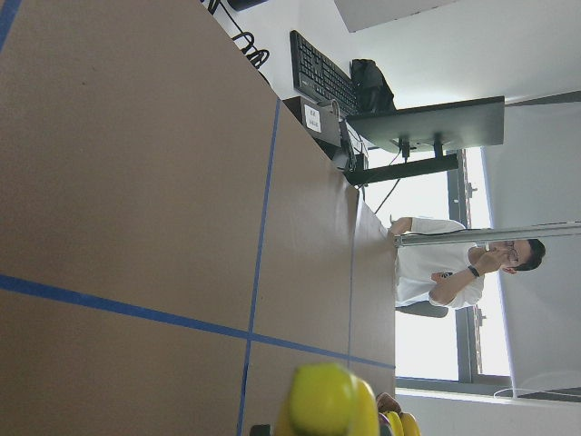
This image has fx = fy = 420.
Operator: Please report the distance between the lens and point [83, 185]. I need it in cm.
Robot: 37.1 cm
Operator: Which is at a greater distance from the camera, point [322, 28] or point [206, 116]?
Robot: point [322, 28]
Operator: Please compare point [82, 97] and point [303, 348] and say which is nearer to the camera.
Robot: point [82, 97]
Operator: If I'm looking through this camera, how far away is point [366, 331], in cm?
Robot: 102.5 cm
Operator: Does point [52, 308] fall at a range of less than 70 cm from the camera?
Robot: yep
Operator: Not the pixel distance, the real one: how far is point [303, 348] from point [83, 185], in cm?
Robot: 47.7 cm
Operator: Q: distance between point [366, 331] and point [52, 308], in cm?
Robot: 80.9 cm
